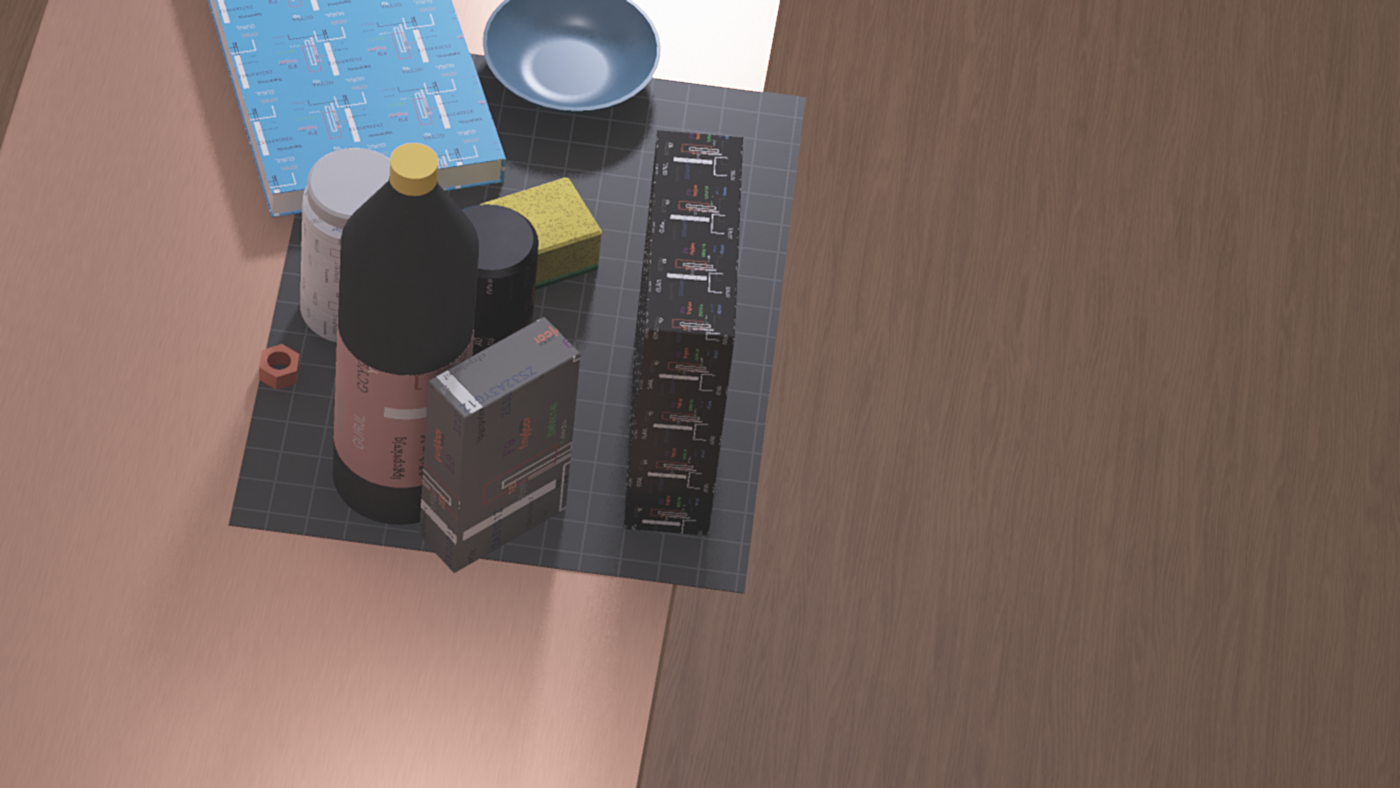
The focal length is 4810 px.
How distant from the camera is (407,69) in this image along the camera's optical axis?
3429mm

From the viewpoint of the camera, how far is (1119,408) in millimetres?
4230

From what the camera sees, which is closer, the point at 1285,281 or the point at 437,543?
the point at 437,543

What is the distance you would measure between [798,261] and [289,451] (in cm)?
115.0

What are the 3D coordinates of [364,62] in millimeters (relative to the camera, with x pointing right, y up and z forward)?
(-239, 236, 3430)

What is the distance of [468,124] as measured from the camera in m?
3.40

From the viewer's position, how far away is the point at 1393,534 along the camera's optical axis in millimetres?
4164

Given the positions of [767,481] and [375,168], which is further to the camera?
[767,481]

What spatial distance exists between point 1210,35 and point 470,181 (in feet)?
4.33

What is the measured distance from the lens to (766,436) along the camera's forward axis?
4178mm

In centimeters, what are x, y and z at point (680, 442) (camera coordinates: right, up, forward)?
(-1.3, -3.2, 313.8)

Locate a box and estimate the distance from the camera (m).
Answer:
(498,444), 3.101 m

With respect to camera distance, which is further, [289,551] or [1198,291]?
[1198,291]

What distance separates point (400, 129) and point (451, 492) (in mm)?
373

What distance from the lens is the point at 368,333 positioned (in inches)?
120.39

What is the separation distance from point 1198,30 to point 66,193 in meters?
1.50

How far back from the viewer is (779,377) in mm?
4222

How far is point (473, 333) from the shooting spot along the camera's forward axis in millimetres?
3110
